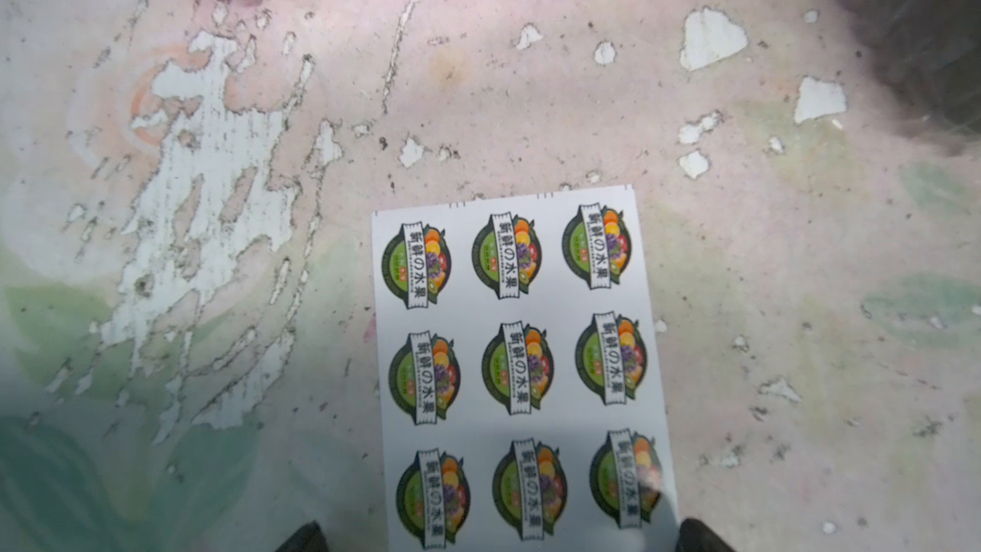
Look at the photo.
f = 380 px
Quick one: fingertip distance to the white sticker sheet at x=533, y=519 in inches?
0.3
